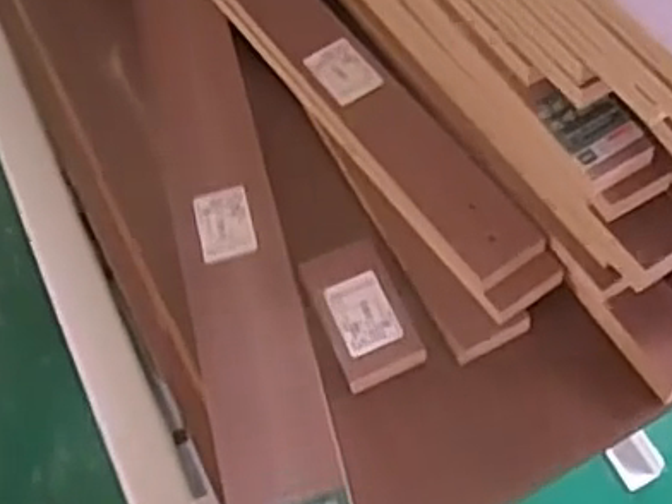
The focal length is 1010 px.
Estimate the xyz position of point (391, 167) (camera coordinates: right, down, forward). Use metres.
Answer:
(0.045, -0.066, 0.780)

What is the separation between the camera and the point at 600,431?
69.3 cm

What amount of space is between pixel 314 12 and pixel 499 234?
26.6cm

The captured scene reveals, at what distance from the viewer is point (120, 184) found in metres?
0.85

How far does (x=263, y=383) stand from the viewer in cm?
72.2

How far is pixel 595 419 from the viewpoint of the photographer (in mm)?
695

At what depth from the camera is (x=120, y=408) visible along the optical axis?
2.569 ft

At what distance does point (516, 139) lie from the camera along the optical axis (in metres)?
0.74

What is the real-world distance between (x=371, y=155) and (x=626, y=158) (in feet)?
0.76

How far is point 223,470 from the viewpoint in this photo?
2.270ft

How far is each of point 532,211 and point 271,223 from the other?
207mm

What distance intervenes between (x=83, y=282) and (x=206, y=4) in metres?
0.28

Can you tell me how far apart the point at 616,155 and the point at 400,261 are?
0.21 m

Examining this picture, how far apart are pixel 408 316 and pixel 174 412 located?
184mm

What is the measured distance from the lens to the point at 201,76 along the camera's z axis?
2.918 feet

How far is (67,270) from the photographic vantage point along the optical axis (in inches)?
33.65

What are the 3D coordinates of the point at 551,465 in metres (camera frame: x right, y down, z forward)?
(0.150, 0.148, 0.693)

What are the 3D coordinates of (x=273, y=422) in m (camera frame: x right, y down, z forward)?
(-0.040, 0.116, 0.707)
